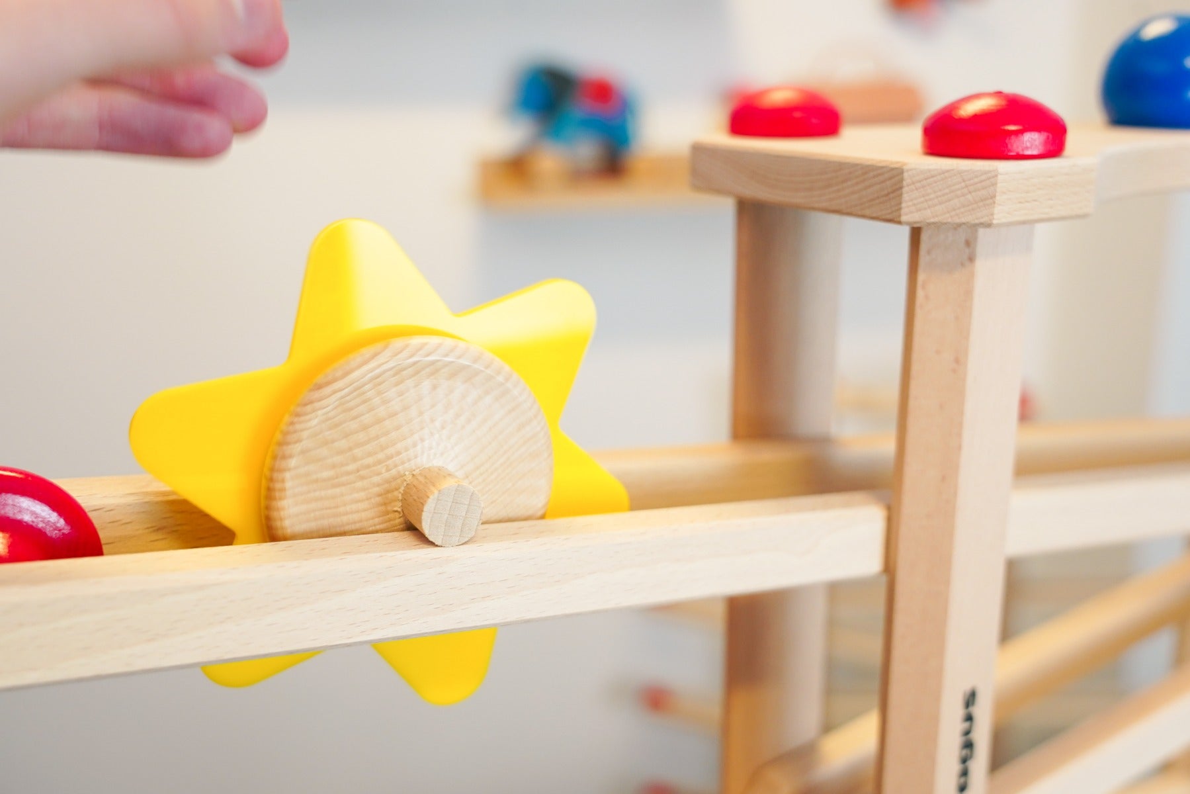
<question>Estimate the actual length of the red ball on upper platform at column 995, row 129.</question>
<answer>1.5 inches</answer>
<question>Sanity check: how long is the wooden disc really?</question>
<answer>2.9 inches</answer>
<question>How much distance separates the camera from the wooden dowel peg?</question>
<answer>16.6 inches</answer>
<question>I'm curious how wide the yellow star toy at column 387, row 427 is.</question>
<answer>5.2 inches</answer>
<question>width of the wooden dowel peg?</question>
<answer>0.7 inches</answer>
